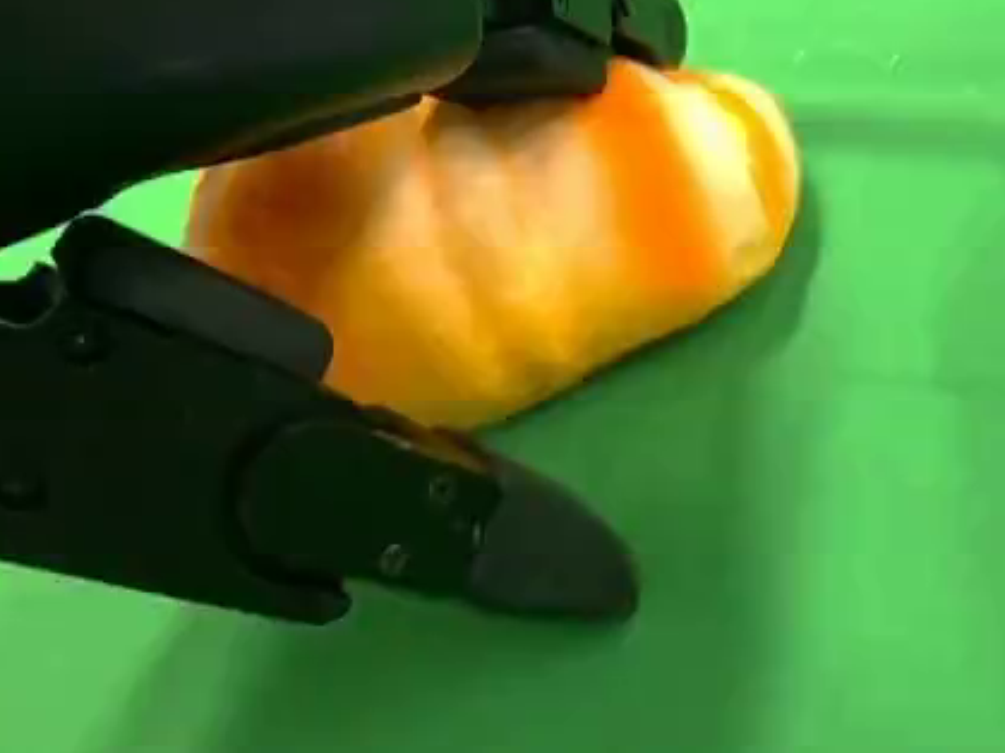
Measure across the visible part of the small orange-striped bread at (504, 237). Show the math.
True size ≈ 4.4 cm
Edge pixels: (463, 108), (555, 394)
Size in pixels = √((555 - 463)² + (394 - 108)²) = 300 px
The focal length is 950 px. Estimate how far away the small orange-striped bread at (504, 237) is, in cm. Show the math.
Depth = focal length · true size / size in pixels = 950 · 4.4 / 300 = 13.9 cm
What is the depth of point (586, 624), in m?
0.118
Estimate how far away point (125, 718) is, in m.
0.138
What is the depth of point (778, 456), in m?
0.125
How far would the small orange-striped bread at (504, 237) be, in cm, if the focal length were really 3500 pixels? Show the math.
Depth = focal length · true size / size in pixels = 3500 · 4.4 / 300 = 51.3 cm
